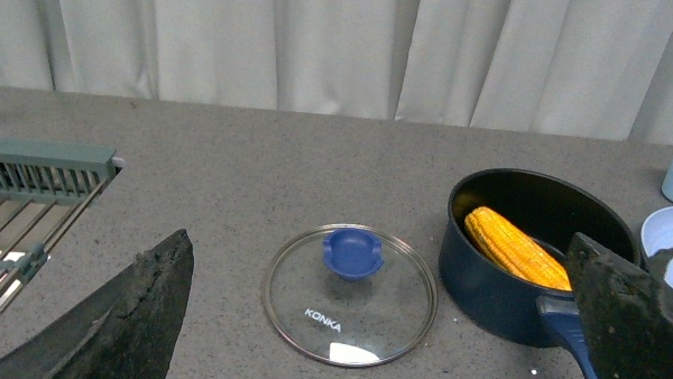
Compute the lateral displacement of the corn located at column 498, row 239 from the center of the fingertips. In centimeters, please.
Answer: It's 14.8 cm to the right.
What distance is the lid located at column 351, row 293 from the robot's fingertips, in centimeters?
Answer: About 35.4 cm.
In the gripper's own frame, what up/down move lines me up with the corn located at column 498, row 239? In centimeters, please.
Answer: The gripper should go 20.9 cm down.
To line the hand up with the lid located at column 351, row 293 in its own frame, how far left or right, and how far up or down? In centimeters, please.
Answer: The gripper should go 0.7 cm to the right and 26.2 cm down.
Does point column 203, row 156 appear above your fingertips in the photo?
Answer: Yes.
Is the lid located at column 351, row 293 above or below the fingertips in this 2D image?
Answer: The lid located at column 351, row 293 appears below the fingertips in the 2D image.
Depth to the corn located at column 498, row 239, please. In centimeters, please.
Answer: Around 42.9 cm.
